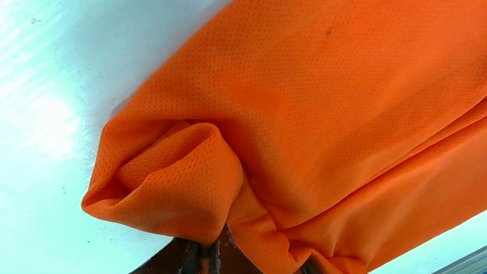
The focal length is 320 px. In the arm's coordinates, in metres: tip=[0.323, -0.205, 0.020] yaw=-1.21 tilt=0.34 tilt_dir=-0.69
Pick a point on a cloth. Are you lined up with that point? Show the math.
Cloth: at (316, 122)
Spot straight below the gripper: (203, 206)
Error right in the picture ≈ 0.050 m
Error up in the picture ≈ 0.041 m
Picture right, in the arm's axes = (cos(yaw), sin(yaw)) = (cos(-1.21), sin(-1.21)) = (0.353, -0.936)
Picture up, in the arm's axes = (-sin(yaw), cos(yaw)) = (0.936, 0.353)
Move = error right × picture right + error up × picture up = 0.050 × (0.353, -0.936) + 0.041 × (0.936, 0.353) = (0.056, -0.032) m
New position = tip + move = (0.323, -0.205) + (0.056, -0.032) = (0.379, -0.237) m
Distance to move = √(0.056² + (-0.032)²) = 0.064 m
Lined up (within 0.02 m)? 0.064 ≥ 0.02, so no
